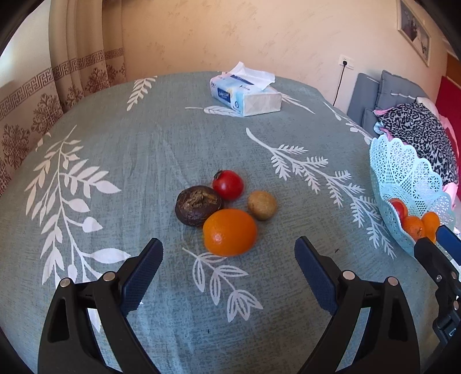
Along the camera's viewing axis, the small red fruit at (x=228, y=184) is 6.3 in out.
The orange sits 4.8 in from the camera.
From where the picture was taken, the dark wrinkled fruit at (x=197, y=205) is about 5.6 in away.
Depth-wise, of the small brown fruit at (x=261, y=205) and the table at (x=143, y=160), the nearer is the small brown fruit.
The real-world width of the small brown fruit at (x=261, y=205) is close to 1.1 in.
